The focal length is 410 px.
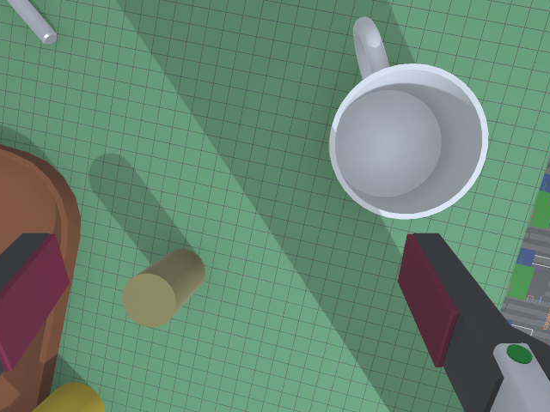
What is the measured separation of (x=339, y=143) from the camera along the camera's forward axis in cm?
29.5

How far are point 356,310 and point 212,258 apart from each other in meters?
0.119

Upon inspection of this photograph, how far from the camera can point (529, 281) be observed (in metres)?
0.941

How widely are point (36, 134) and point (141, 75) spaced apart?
0.100m

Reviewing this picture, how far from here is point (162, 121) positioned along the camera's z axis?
0.313 m

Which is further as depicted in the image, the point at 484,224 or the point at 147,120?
the point at 147,120

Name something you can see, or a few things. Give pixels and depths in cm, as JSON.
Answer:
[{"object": "mug", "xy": [406, 135], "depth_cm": 28.8}, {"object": "cylinder", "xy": [162, 287], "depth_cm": 26.2}]

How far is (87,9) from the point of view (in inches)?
12.12

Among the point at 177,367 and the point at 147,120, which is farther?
the point at 177,367

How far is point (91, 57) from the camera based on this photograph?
1.026 feet

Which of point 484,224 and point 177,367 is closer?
point 484,224

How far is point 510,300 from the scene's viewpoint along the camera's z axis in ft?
3.126

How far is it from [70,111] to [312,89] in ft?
0.626

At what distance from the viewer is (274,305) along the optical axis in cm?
32.3

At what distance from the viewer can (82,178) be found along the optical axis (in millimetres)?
328

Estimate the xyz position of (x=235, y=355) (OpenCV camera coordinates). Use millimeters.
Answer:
(-32, 123, 333)

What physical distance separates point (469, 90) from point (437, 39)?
0.302 ft

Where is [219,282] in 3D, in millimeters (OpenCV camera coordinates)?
(-45, 62, 326)
